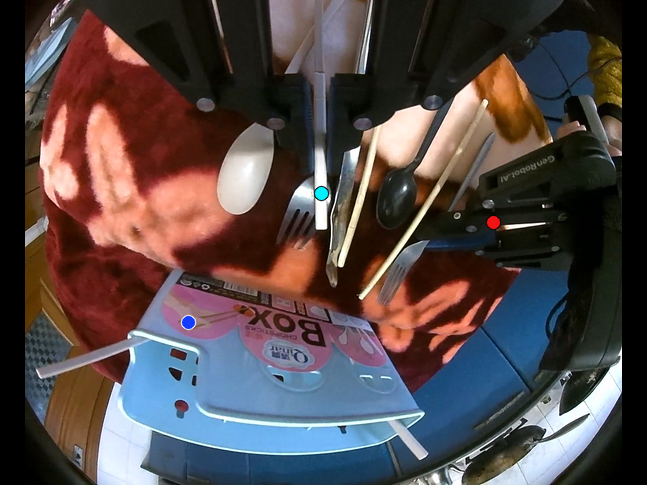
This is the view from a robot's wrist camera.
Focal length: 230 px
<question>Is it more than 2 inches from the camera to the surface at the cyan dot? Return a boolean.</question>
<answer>true</answer>
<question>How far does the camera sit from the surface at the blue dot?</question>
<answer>Relative to the camera, the surface at the blue dot sits at a depth of 4.2 inches.</answer>
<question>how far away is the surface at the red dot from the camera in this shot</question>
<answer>The distance between the lens and the surface at the red dot is 4.1 inches.</answer>
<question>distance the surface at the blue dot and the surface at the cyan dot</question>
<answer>distance from the surface at the blue dot to the surface at the cyan dot is roughly 4.2 inches</answer>
